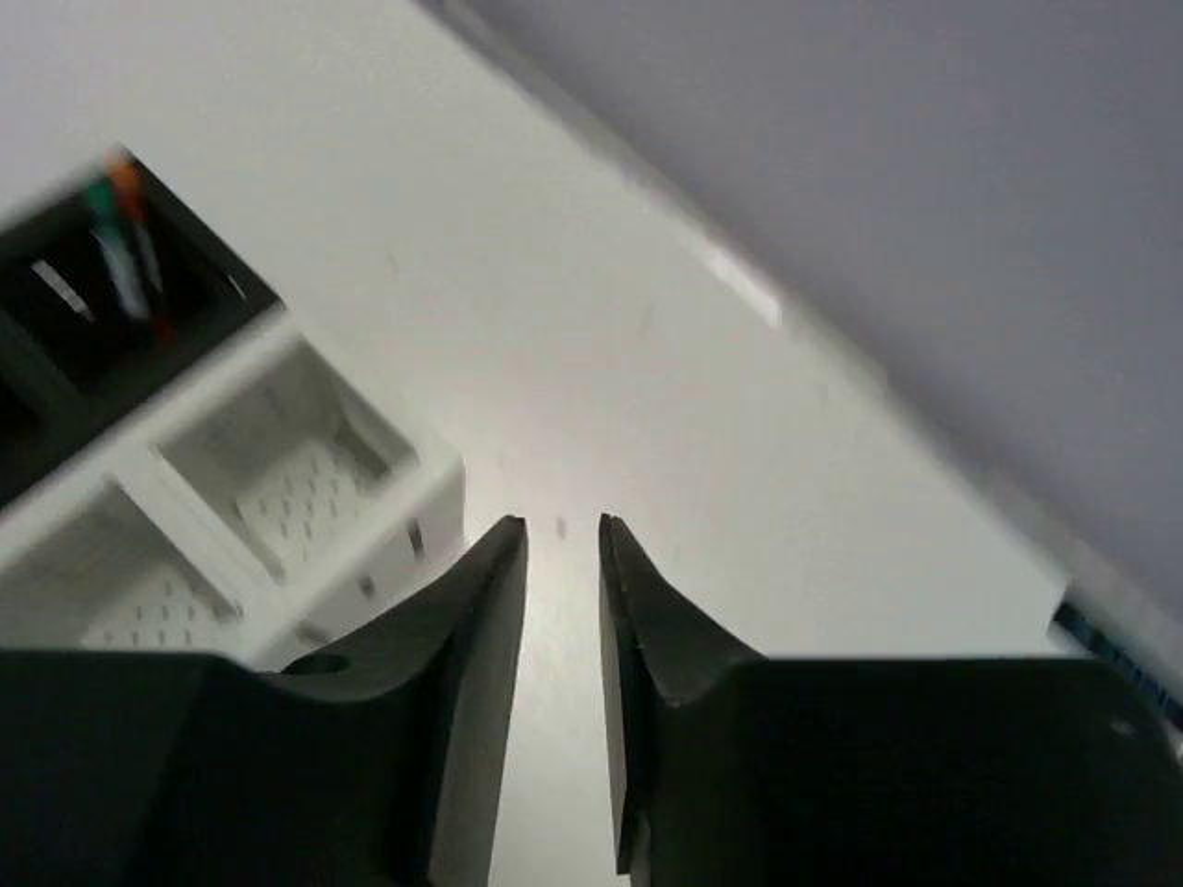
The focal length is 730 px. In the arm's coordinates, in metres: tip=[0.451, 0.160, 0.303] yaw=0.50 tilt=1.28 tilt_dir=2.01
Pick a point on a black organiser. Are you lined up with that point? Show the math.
Black organiser: at (56, 315)
Spot straight below the gripper: (492, 668)
Offset right in the picture ≈ -0.218 m
Offset up in the picture ≈ 0.146 m
Picture right, in the arm's axes = (cos(yaw), sin(yaw)) = (cos(0.50), sin(0.50)) = (0.878, 0.479)
Picture up, in the arm's axes = (-sin(yaw), cos(yaw)) = (-0.479, 0.878)
Move = offset right × picture right + offset up × picture up = -0.218 × (0.878, 0.479) + 0.146 × (-0.479, 0.878) = (-0.261, 0.024) m
Target = tip + move = (0.451, 0.160) + (-0.261, 0.024) = (0.190, 0.184) m
Distance to move = √((-0.261)² + 0.024²) = 0.262 m
Lined up (within 0.02 m)? 0.262 ≥ 0.02, so no
